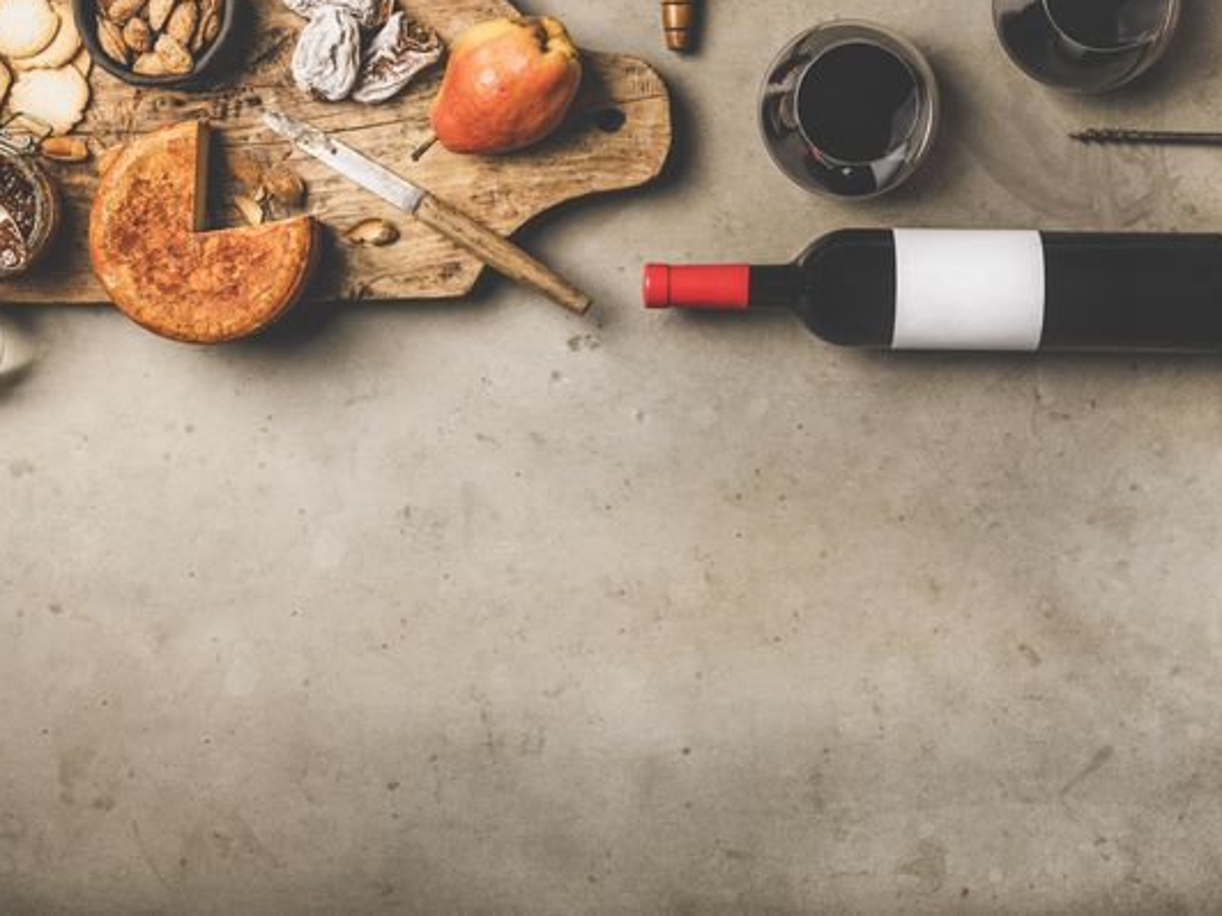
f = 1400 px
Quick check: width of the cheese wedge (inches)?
Around 4.5 in

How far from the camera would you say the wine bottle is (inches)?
Around 27.7 in

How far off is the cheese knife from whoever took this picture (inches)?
Around 28.7 in

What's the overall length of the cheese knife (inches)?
Around 7.8 in

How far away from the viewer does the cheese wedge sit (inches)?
Around 28.0 in

